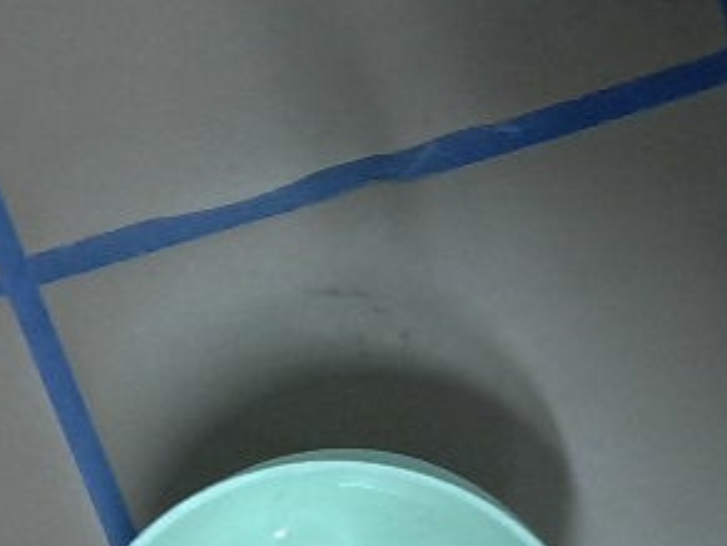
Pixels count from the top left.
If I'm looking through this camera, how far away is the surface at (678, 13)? Roughly 35.2 cm from the viewpoint.
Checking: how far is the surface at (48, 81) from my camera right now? The depth is 36.9 cm.
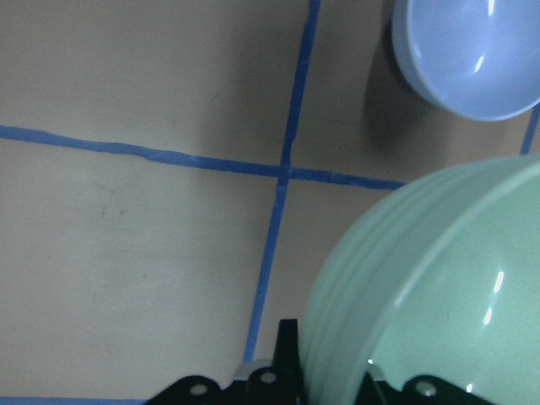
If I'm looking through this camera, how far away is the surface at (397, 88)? Roughly 35.0 cm from the viewpoint.
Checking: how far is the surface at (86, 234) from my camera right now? The depth is 32.8 cm.
